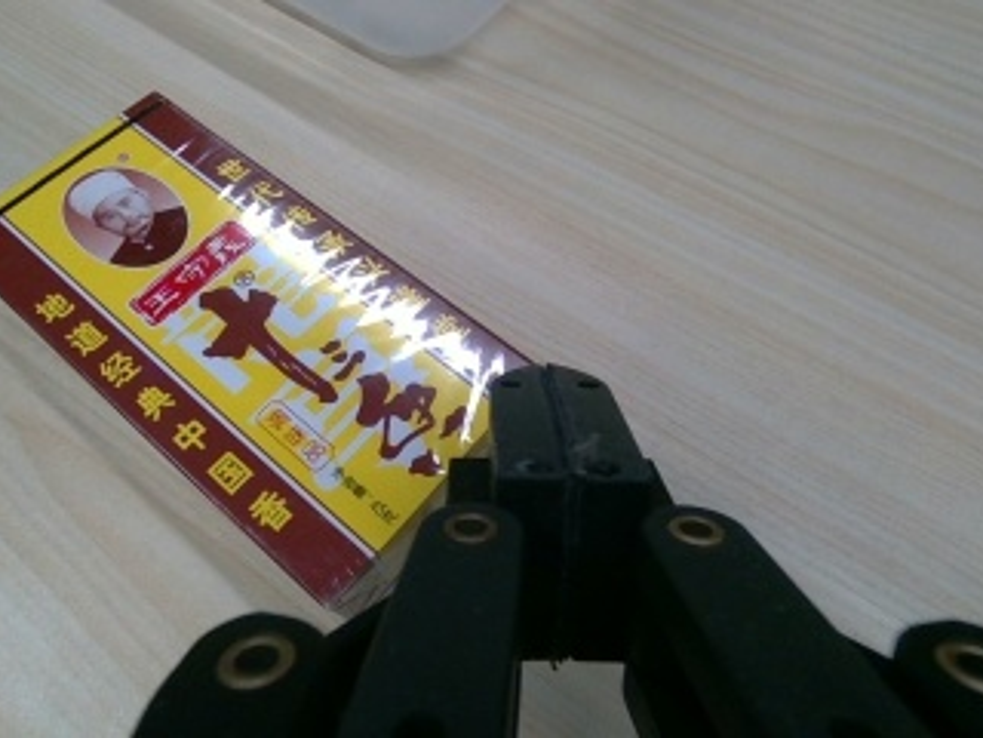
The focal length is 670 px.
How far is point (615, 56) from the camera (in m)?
0.20
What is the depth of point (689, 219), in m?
0.18
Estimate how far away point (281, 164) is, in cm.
18.4
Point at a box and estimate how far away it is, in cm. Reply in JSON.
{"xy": [287, 361], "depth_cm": 13.2}
